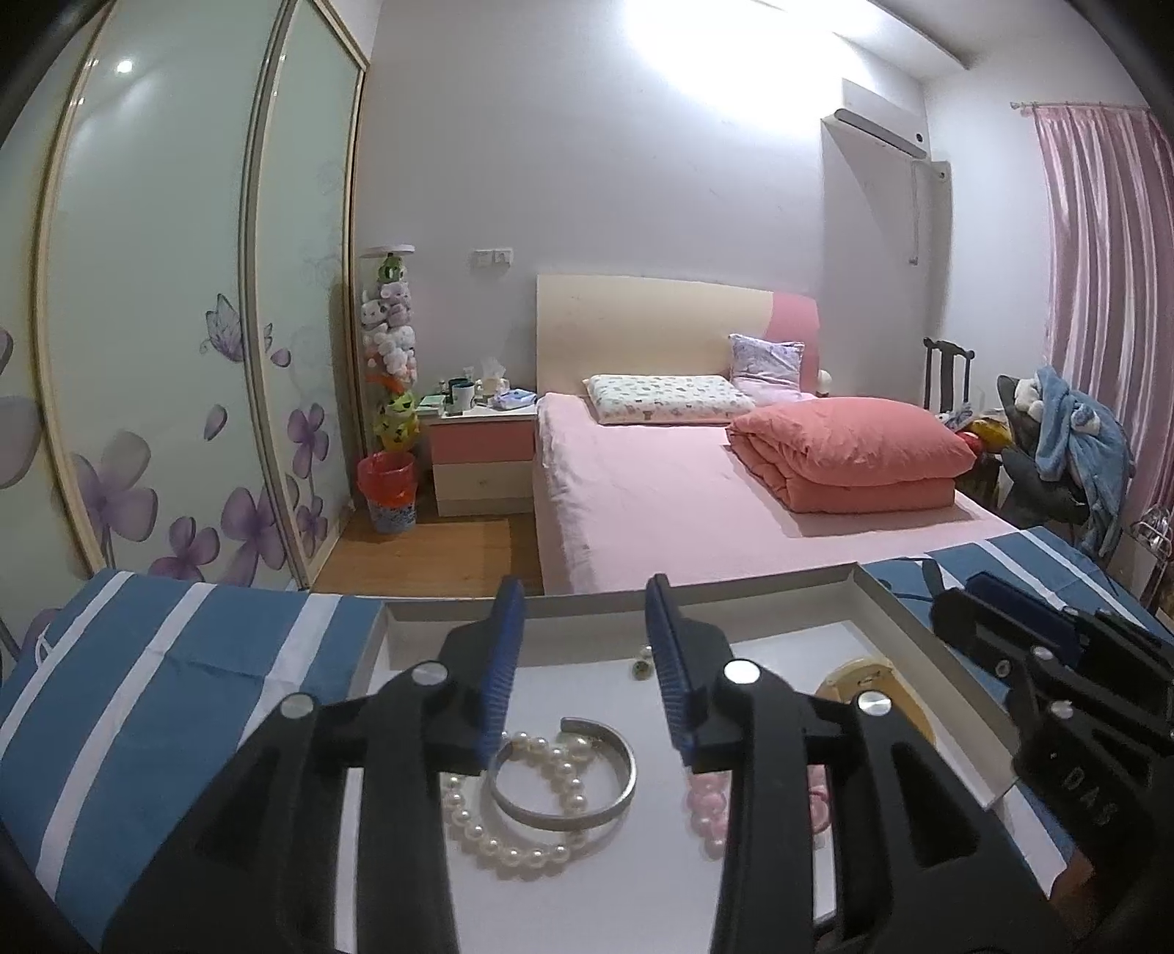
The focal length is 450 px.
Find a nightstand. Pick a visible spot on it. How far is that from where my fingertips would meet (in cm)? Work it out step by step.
Where the fingertips would meet: pixel (585, 596), depth: about 13.1 cm
Nightstand: pixel (483, 448), depth: about 182.9 cm
Forward = object depth - fingertip depth = 182.9 - 13.1 = 169.8 cm
Right of the fingertips: about -42.6 cm
Down from the fingertips: about -15.9 cm
Total distance = sqrt(forward^2 + right^2 + down^2) = sqrt(169.8^2 + (-42.6)^2 + (-15.9)^2) = 175.8 cm
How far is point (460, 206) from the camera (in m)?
1.742
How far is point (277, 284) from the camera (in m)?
1.138
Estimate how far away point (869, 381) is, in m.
2.355
